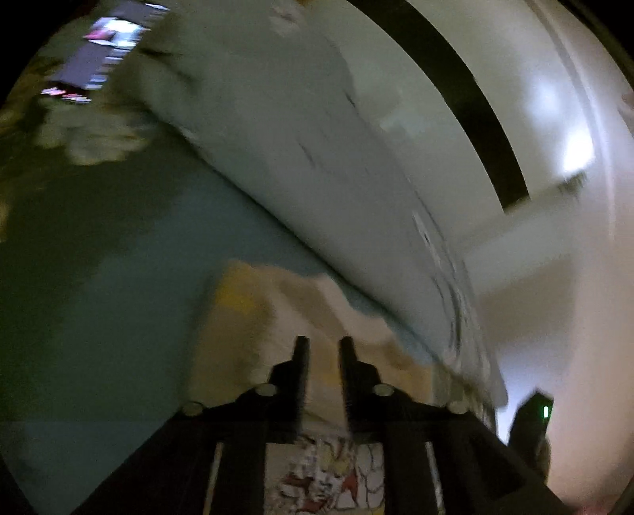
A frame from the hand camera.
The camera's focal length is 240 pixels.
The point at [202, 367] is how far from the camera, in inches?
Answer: 7.2 inches, roughly.
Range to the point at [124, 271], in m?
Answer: Its depth is about 0.166 metres.
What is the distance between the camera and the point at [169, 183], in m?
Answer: Somewhere near 0.232 metres.
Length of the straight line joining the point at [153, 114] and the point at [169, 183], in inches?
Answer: ~4.9 inches
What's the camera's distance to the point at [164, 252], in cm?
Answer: I'd estimate 20.4 centimetres.
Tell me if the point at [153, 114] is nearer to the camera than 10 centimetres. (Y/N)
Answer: N
